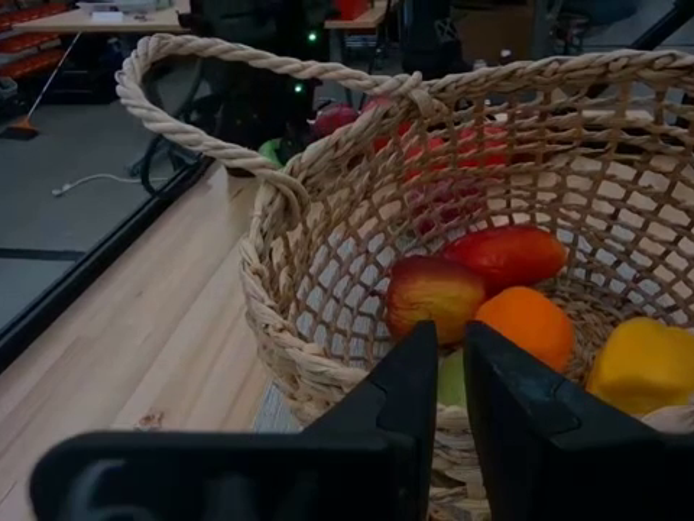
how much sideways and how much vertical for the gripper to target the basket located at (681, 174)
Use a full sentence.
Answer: The planar move that aligns the end effector with the basket is 171 mm to the right and 6 mm up.
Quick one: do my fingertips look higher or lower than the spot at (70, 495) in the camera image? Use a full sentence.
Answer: The fingertips are higher in the camera image.
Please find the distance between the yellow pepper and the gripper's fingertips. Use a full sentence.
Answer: The separation between the fingertips and the yellow pepper measures 230 mm.
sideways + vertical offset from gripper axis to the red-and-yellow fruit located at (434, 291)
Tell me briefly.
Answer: Go 2 mm to the right and 63 mm down.
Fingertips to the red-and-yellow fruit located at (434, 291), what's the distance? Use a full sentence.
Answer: Right now, the red-and-yellow fruit located at (434, 291) is 193 mm from the gripper tips.
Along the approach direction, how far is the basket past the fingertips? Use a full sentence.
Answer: Looking down the gripper's axis, the fingertips are behind the basket by 223 mm.
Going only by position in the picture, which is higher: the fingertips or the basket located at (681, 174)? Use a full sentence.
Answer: The basket located at (681, 174) is higher in the picture.
